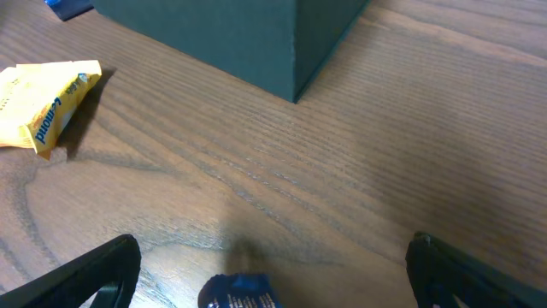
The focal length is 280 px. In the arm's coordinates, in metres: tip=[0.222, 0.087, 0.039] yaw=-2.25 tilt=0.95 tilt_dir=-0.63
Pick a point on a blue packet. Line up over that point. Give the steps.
Blue packet: pixel (240, 290)
Going straight down, the gripper lands at: (277, 272)
Error right in the picture ≈ -0.015 m
Error up in the picture ≈ -0.010 m
Picture right, in the arm's axes = (cos(yaw), sin(yaw)) = (cos(-2.25), sin(-2.25)) = (-0.628, -0.778)
Picture up, in the arm's axes = (-sin(yaw), cos(yaw)) = (0.778, -0.628)
Move = error right × picture right + error up × picture up = -0.015 × (-0.628, -0.778) + (-0.010) × (0.778, -0.628) = (0.002, 0.018) m
Goal = tip + move = (0.222, 0.087) + (0.002, 0.018) = (0.224, 0.105) m
Length of the move = √(0.002² + 0.018²) = 0.018 m
Lined up before moving (within 0.02 m)? 0.018 < 0.02, so yes
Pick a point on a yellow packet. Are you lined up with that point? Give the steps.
Yellow packet: pixel (44, 89)
Going straight down, the gripper lands at: (277, 272)
Error right in the picture ≈ -0.148 m
Error up in the picture ≈ 0.103 m
Picture right, in the arm's axes = (cos(yaw), sin(yaw)) = (cos(-2.25), sin(-2.25)) = (-0.628, -0.778)
Picture up, in the arm's axes = (-sin(yaw), cos(yaw)) = (0.778, -0.628)
Move = error right × picture right + error up × picture up = -0.148 × (-0.628, -0.778) + 0.103 × (0.778, -0.628) = (0.173, 0.050) m
Goal = tip + move = (0.222, 0.087) + (0.173, 0.050) = (0.395, 0.137) m
Length of the move = √(0.173² + 0.050²) = 0.180 m
Lined up (within 0.02 m)? 0.180 ≥ 0.02, so no
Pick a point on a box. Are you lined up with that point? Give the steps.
Box: pixel (268, 39)
Going straight down, the gripper lands at: (277, 272)
Error right in the picture ≈ -0.003 m
Error up in the picture ≈ 0.115 m
Picture right, in the arm's axes = (cos(yaw), sin(yaw)) = (cos(-2.25), sin(-2.25)) = (-0.628, -0.778)
Picture up, in the arm's axes = (-sin(yaw), cos(yaw)) = (0.778, -0.628)
Move = error right × picture right + error up × picture up = -0.003 × (-0.628, -0.778) + 0.115 × (0.778, -0.628) = (0.091, -0.070) m
Goal = tip + move = (0.222, 0.087) + (0.091, -0.070) = (0.313, 0.017) m
Length of the move = √(0.091² + (-0.070)²) = 0.115 m
Lined up (within 0.02 m)? 0.115 ≥ 0.02, so no
